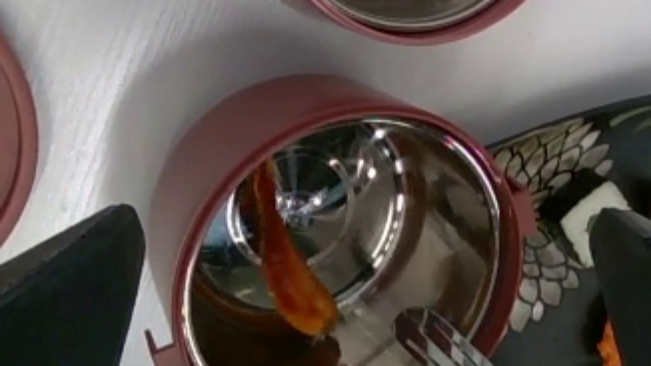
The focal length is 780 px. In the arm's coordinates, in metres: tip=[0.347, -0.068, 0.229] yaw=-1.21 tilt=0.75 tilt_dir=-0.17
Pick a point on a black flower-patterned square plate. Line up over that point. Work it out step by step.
Black flower-patterned square plate: at (648, 143)
Spot straight below the gripper: (169, 64)
Gap right in the picture ≈ 0.261 m
Gap up in the picture ≈ -0.057 m
Picture right, in the arm's axes = (cos(yaw), sin(yaw)) = (cos(-1.21), sin(-1.21)) = (0.353, -0.936)
Picture up, in the arm's axes = (-sin(yaw), cos(yaw)) = (0.936, 0.353)
Move = gap right · picture right + gap up · picture up = 0.261 · (0.353, -0.936) + (-0.057) · (0.936, 0.353) = (0.039, -0.264) m
Goal = tip + move = (0.347, -0.068) + (0.039, -0.264) = (0.386, -0.332) m
Distance to move = √(0.039² + (-0.264)²) = 0.267 m
Lined up to begin with (within 0.02 m)? 0.267 ≥ 0.02, so no
